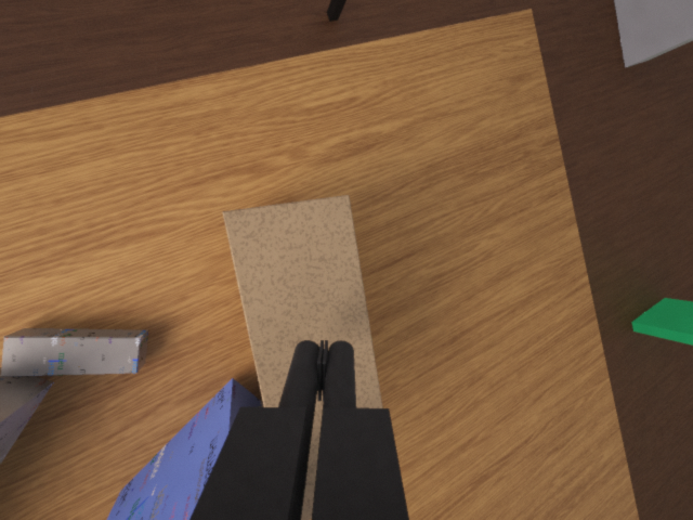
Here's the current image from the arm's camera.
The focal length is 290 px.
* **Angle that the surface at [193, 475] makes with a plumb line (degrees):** 0
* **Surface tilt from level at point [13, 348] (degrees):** 0
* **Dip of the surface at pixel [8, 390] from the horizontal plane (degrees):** 90
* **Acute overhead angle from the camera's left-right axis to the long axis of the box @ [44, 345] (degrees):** 7
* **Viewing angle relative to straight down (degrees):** 20
